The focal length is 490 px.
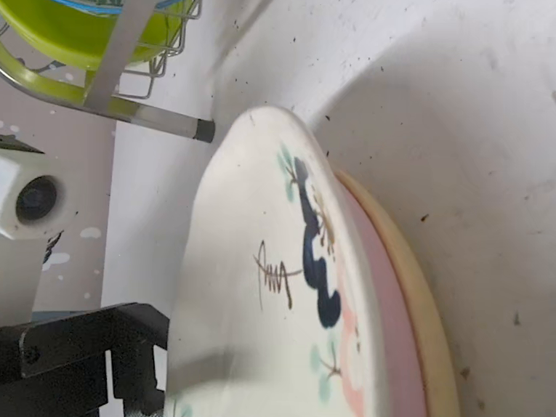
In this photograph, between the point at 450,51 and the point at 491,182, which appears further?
the point at 450,51

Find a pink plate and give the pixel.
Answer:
(400, 314)

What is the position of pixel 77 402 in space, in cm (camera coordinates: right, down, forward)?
(-9.6, 9.2, 27.4)

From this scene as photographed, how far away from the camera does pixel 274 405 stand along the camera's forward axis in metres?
0.190

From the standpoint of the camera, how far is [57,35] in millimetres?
306

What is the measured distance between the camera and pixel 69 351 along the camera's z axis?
26.0cm

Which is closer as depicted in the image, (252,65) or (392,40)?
(392,40)

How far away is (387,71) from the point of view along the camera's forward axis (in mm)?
191

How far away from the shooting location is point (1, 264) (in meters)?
0.240

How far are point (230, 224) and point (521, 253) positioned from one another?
127mm

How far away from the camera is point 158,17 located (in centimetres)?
30.5

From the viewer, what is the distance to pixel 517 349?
0.396ft

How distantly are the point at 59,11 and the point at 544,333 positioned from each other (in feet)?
0.978

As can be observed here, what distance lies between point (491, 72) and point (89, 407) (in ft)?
0.827

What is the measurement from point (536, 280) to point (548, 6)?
0.233 ft

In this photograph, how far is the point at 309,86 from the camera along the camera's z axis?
25.5 centimetres

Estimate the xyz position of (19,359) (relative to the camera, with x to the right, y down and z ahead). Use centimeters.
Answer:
(-10.7, 6.2, 24.1)

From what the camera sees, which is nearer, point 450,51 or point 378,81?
point 450,51
